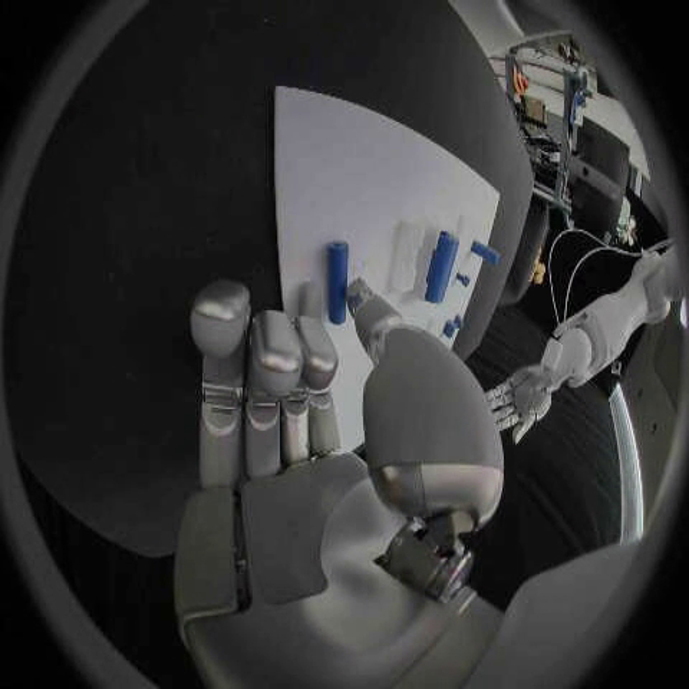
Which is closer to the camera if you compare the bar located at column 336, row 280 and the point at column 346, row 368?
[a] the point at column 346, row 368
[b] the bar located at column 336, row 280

b

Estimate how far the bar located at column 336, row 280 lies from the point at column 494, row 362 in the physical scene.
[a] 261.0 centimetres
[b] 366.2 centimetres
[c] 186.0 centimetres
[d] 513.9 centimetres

c

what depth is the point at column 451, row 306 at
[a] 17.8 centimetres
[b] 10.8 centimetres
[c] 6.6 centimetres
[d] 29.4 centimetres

d

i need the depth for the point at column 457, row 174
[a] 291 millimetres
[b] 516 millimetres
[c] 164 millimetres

c

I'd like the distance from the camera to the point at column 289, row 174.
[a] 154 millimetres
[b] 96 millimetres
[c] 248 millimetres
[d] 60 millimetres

b

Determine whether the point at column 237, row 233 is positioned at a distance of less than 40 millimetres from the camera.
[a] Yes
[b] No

b

